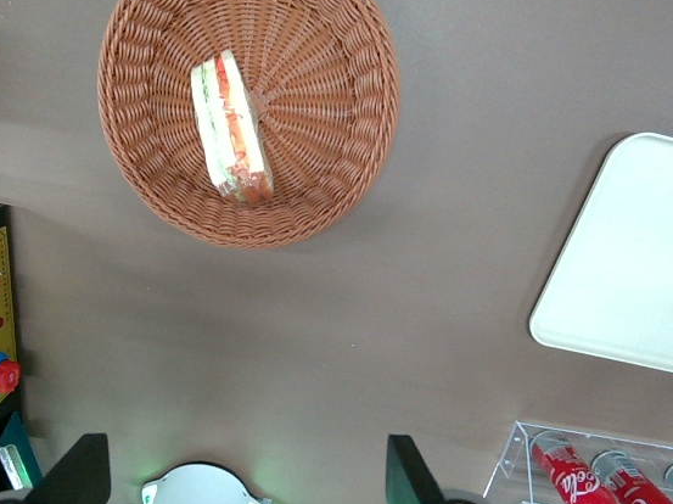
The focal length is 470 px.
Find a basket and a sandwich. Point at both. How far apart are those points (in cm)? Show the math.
Basket: pixel (321, 101), depth ~ 49.6 cm
Sandwich: pixel (233, 127), depth ~ 42.3 cm
Gap across the image ~ 10.0 cm
Depth gap = 49.6 - 42.3 = 7.3 cm
Total distance = sqrt(gap across the image**2 + depth gap**2) = sqrt(10.0**2 + 7.3**2) = 12.4 cm
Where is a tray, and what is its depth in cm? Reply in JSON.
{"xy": [626, 259], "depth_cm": 55.7}
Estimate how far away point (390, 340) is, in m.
0.618
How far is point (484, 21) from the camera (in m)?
0.468
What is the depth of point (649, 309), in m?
0.582
